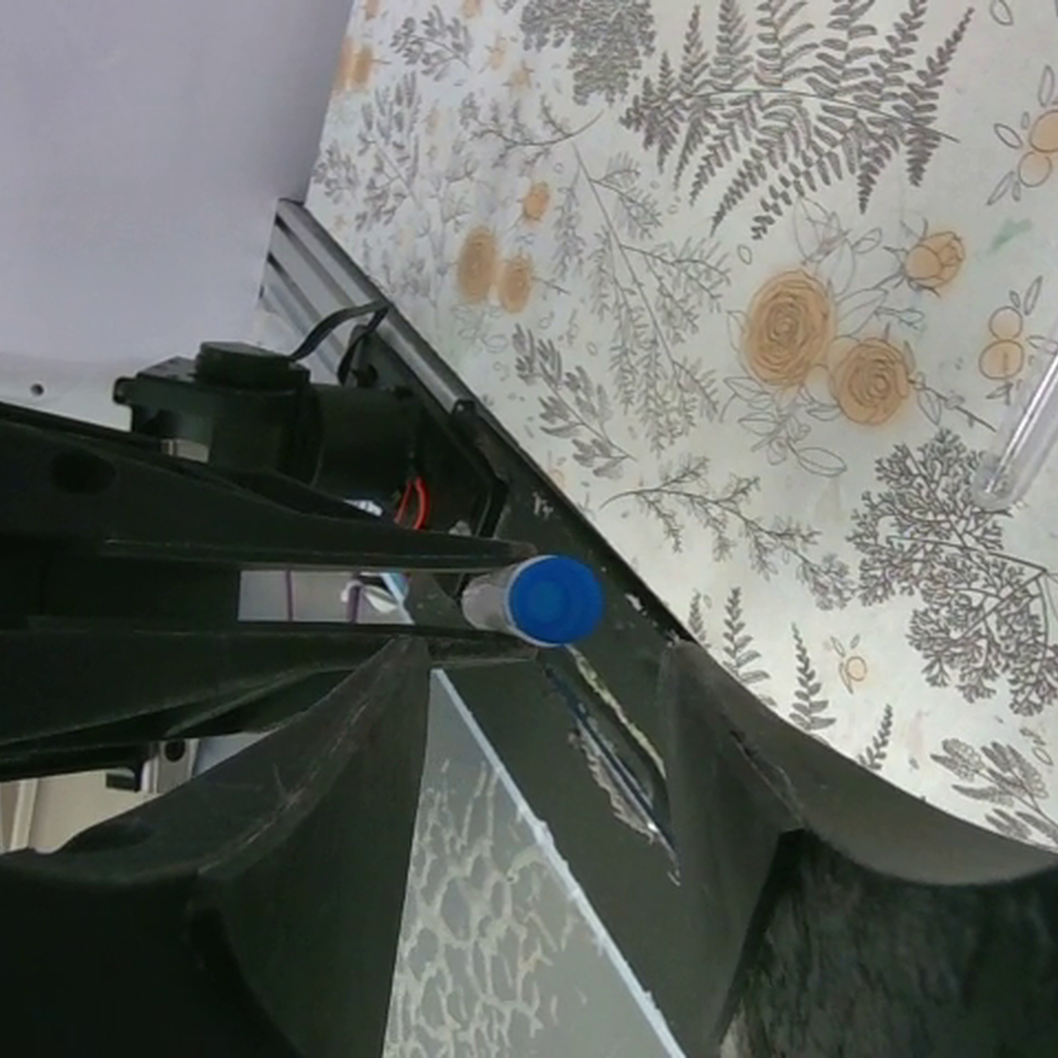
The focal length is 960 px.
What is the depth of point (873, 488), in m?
0.297
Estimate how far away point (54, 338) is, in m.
0.702
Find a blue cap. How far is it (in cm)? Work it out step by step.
Pixel: (556, 596)
Opposite edges: (508, 600), (602, 600)
Apparent size = 602 - 508 = 94 px
Actual size ~ 1.4 cm
Distance = focal length * actual size / apparent size = 960 * 1.4 / 94 = 14.3 cm
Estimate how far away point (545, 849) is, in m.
0.429
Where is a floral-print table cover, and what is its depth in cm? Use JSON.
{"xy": [724, 214], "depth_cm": 35.1}
